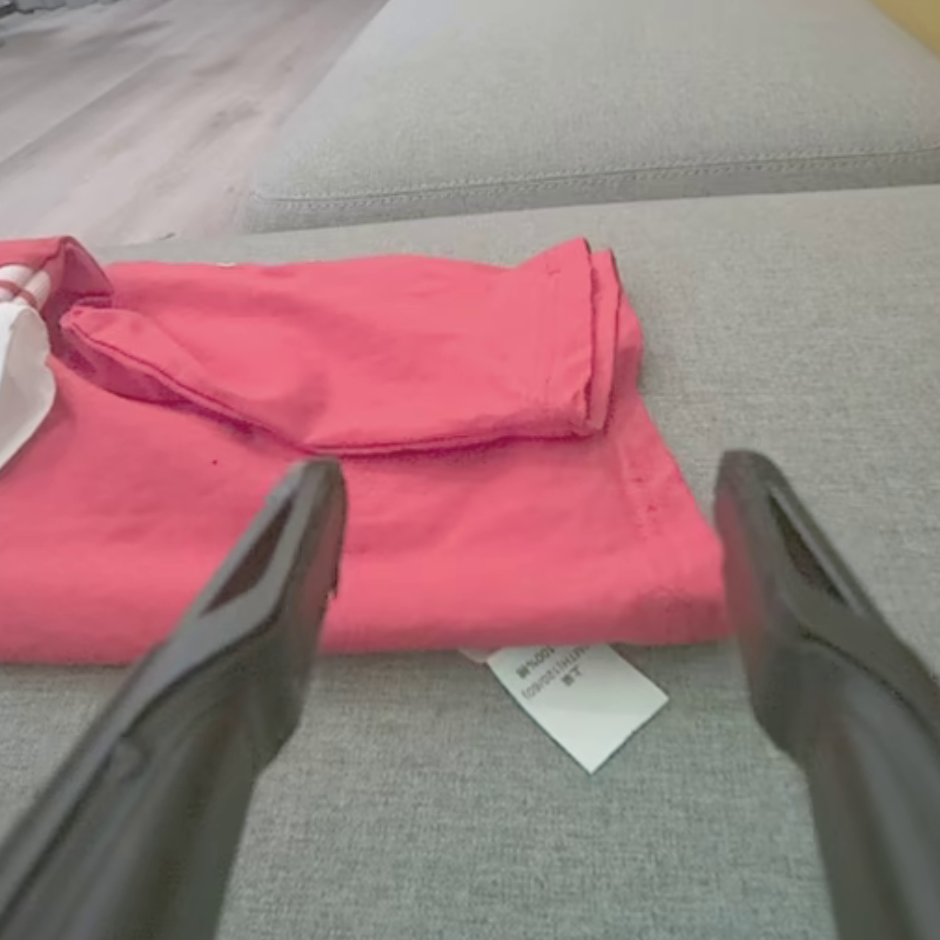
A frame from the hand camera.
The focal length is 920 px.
Width-wise, the white tag at pixel 577,687 comes in at 0.028 m.
From the camera's viewpoint, the closer of the white tag at pixel 577,687 and the garment at pixel 6,414 is the white tag.
The actual distance between the white tag at pixel 577,687 and the garment at pixel 6,414 is close to 0.186 m.
